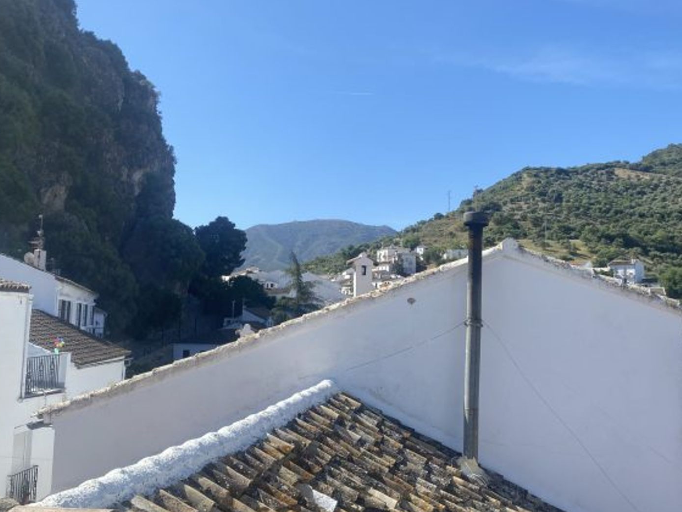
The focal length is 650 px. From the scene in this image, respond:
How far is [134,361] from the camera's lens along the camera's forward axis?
135ft

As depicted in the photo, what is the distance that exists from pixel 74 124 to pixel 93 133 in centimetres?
256

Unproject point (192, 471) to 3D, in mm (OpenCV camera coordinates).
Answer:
(-1068, 1542, 4664)

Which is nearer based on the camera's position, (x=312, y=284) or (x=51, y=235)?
(x=51, y=235)

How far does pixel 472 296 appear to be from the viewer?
7408 mm

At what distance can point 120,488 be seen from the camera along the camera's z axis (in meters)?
4.03

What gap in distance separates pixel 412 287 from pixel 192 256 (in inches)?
1860

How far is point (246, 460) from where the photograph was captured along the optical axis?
204 inches

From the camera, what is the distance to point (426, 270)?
788 cm

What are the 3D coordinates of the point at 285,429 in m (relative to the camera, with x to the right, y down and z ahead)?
(-0.52, 1.60, 6.05)

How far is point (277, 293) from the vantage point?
229 feet

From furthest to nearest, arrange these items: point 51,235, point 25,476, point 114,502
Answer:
point 51,235 > point 25,476 > point 114,502

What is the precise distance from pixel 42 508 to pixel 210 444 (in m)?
2.26

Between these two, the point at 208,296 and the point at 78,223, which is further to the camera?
the point at 208,296

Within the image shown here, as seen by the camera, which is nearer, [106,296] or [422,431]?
[422,431]

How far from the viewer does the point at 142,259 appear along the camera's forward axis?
52.3m

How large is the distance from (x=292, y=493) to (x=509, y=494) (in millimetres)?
3078

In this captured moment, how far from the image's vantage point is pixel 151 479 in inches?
169

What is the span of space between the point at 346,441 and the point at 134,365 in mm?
35801

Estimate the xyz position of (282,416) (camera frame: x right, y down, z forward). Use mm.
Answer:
(-562, 1523, 6221)

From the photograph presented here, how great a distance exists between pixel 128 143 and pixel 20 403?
4884cm

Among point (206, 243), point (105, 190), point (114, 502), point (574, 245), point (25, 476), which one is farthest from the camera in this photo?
point (574, 245)

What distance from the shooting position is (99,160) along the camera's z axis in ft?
175
